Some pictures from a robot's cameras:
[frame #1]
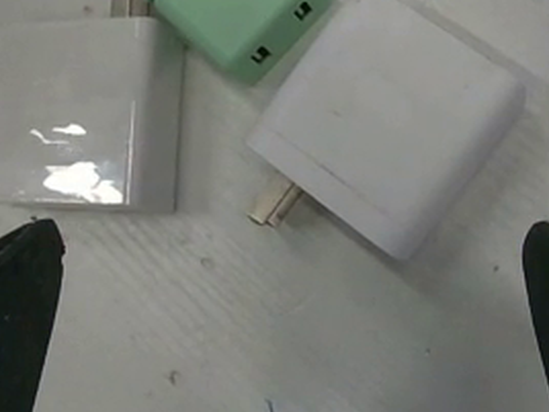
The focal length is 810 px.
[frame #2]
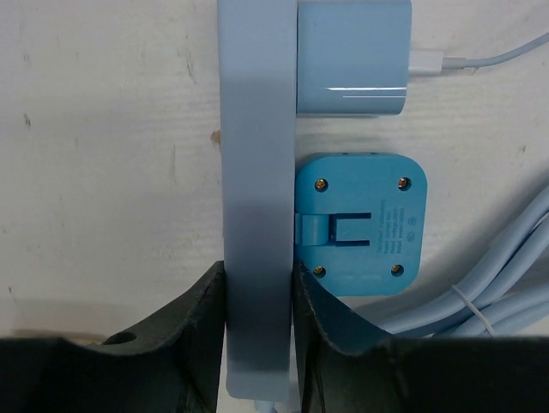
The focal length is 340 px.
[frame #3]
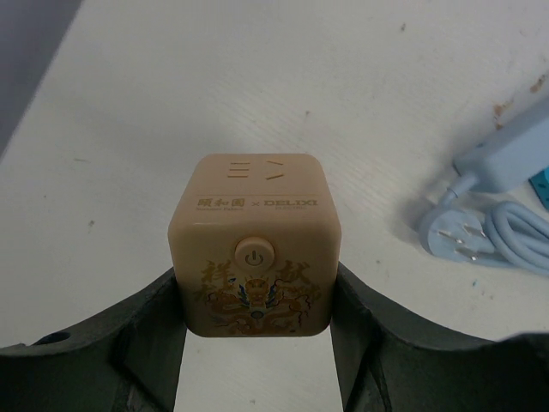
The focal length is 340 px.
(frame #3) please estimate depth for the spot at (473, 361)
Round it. 2 inches
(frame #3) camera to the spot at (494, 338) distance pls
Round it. 10 inches
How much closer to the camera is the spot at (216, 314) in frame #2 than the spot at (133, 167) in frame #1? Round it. 5 inches
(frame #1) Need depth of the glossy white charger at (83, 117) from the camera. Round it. 9 inches
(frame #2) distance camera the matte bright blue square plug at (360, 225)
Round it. 6 inches
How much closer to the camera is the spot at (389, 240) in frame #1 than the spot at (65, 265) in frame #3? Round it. 2 inches
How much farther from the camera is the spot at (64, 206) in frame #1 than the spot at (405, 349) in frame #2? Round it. 8 inches
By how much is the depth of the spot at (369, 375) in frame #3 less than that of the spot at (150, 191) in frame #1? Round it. 6 inches
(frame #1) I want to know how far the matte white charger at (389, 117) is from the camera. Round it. 8 inches
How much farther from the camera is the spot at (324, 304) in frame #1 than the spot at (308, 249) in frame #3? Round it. 5 inches
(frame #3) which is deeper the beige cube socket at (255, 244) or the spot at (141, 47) the spot at (141, 47)
